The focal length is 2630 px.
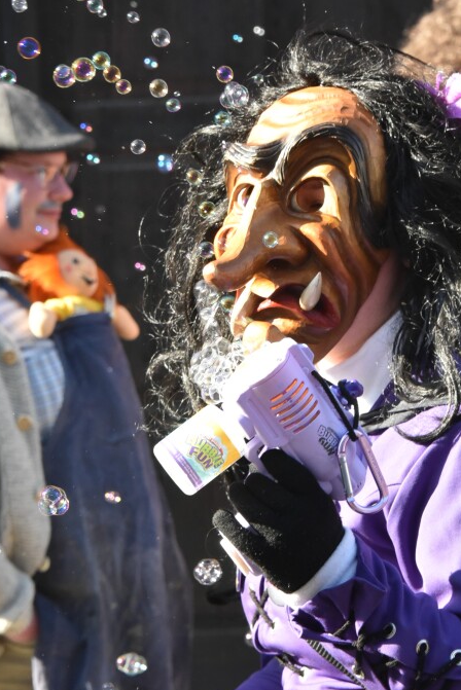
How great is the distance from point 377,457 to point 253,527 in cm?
51

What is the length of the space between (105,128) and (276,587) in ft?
12.7

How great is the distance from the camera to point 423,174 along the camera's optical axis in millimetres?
3250

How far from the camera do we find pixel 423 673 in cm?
252

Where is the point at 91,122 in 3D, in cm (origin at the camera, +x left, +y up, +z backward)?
(34, 53, -633)

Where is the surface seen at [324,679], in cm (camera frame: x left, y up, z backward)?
(-11, -40, -311)

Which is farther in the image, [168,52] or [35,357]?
[168,52]

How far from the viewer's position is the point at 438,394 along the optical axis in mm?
2942

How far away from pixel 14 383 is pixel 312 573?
254 cm

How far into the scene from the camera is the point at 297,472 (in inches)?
100

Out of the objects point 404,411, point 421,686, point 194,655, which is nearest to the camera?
point 421,686

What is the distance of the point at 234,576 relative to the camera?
536cm

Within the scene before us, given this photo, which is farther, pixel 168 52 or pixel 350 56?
pixel 168 52

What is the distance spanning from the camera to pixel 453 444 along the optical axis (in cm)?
279

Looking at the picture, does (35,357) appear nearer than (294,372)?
No

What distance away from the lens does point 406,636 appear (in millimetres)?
2503

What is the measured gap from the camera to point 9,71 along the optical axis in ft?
20.4

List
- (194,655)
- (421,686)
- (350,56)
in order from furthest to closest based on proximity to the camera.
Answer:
(194,655), (350,56), (421,686)

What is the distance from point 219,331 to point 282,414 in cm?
113

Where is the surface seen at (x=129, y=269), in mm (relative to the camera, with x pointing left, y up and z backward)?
(241, 179, -6261)

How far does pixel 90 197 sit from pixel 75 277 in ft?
3.21

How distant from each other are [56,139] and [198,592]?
54.2 inches

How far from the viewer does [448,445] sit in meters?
2.81
